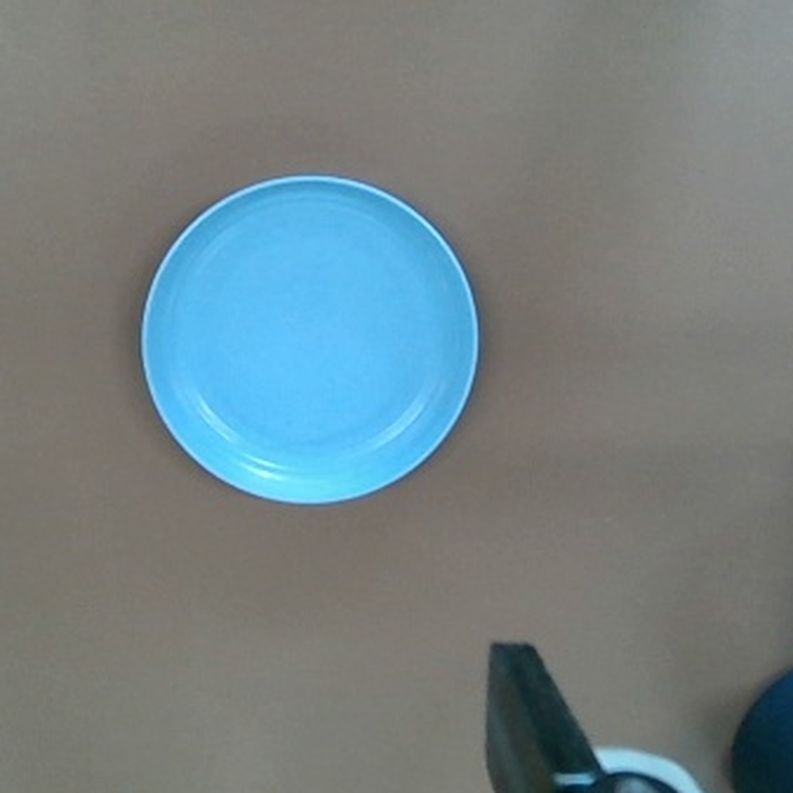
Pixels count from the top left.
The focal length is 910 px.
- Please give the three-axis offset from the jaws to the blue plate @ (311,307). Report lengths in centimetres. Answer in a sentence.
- Move the gripper 2.9 cm to the right, 3.0 cm up and 39.2 cm forward.
